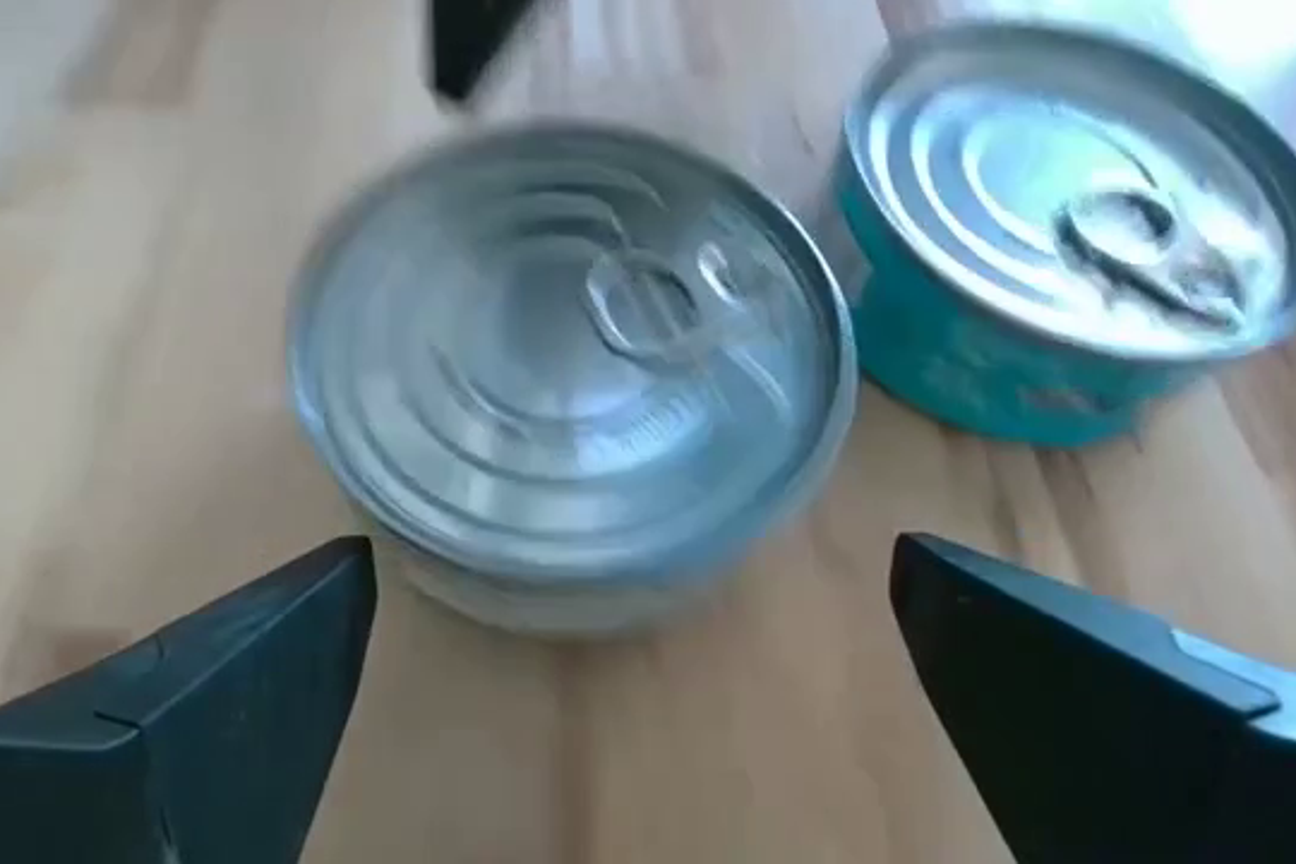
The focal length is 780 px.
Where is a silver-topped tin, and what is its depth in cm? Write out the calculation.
Pixel: (572, 344)
Edge pixels: (294, 374), (849, 339)
Span in pixels = √((849 − 294)² + (374 − 339)²) = 556 px
True span ≈ 8.3 cm
Depth = focal length × true span / span in pixels = 780 × 8.3 / 556 = 11.6 cm
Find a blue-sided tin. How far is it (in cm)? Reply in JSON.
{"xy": [1074, 212], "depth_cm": 13.8}
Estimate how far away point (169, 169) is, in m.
0.18
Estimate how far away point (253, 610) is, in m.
0.08
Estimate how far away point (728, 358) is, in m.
0.12
